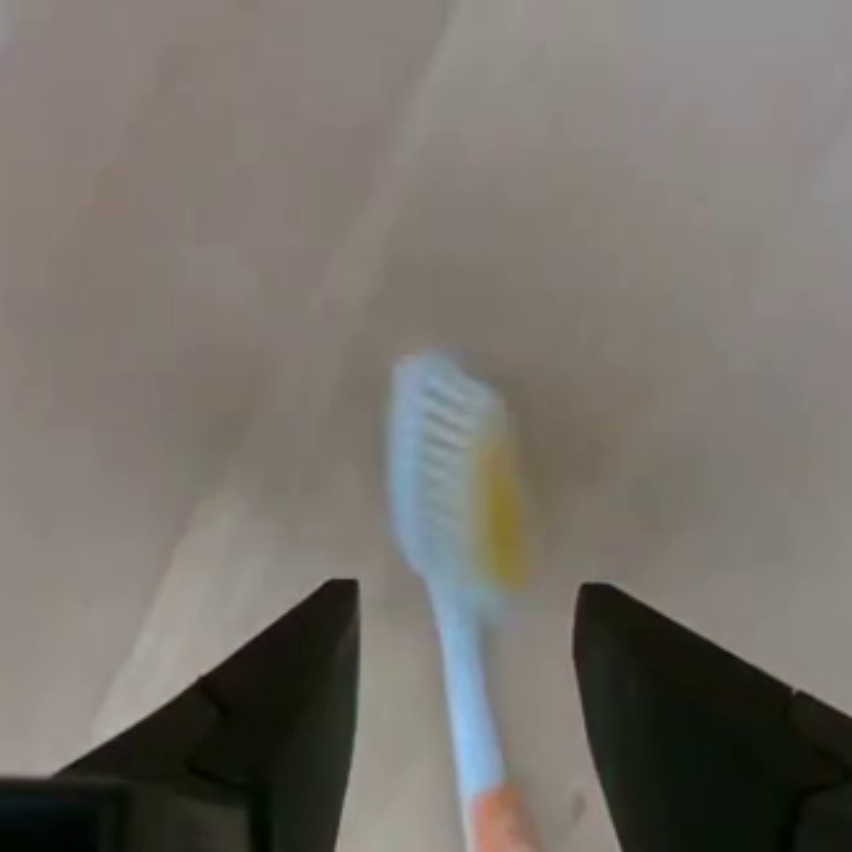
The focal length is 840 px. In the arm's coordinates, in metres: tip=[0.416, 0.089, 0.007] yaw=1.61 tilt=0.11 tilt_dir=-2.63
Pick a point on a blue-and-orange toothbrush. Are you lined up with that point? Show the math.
Blue-and-orange toothbrush: pixel (464, 619)
Going straight down, the gripper lands at: (463, 587)
Gap right in the image ≈ 0.000 m
Gap up in the image ≈ -0.005 m
Image right, in the arm's axes = (cos(yaw), sin(yaw)) = (cos(1.61), sin(1.61)) = (-0.039, 0.999)
Image up, in the arm's axes = (-sin(yaw), cos(yaw)) = (-0.999, -0.039)
Move = gap right · image right + gap up · image up = 0.000 · (-0.039, 0.999) + (-0.005) · (-0.999, -0.039) = (0.005, 0.000) m
New position = tip + move = (0.416, 0.089) + (0.005, 0.000) = (0.421, 0.089) m
Distance to move = √(0.005² + 0.000²) = 0.005 m
Lined up (within 0.02 m)? 0.005 < 0.02, so yes
